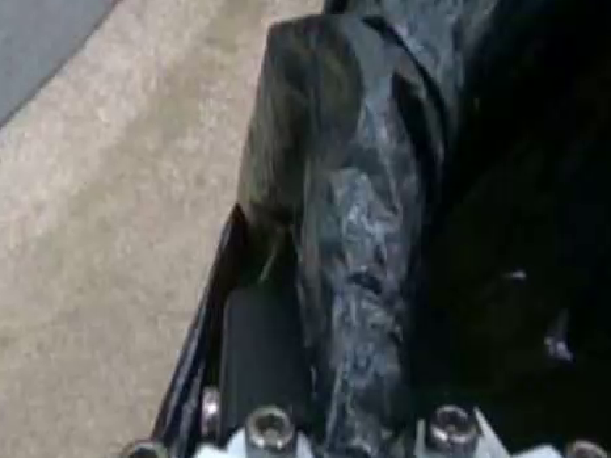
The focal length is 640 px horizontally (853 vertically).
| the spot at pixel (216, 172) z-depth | 564 mm. |
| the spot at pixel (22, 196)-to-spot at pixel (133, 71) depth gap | 88 mm. |
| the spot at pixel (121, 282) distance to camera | 496 mm. |
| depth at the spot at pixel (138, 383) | 458 mm. |
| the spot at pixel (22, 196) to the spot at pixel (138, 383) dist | 166 mm. |
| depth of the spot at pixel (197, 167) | 564 mm. |
